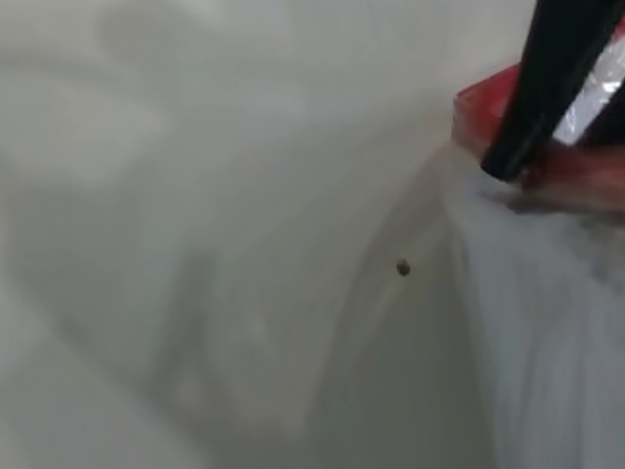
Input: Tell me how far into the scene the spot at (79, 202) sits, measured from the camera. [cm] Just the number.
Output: 30.0
